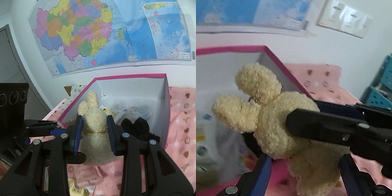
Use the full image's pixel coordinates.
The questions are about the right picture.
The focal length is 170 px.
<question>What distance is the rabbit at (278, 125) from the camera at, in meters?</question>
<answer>That's 0.11 m.</answer>
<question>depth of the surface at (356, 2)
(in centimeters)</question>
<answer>The camera is 42 cm from the surface at (356, 2).</answer>
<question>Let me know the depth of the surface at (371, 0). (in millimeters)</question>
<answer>444 mm from the camera.</answer>
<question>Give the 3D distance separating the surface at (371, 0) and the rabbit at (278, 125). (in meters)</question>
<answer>Estimated: 0.55 m.</answer>
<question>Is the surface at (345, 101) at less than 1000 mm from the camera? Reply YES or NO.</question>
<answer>YES.</answer>
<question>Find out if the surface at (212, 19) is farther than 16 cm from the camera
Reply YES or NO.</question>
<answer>YES.</answer>
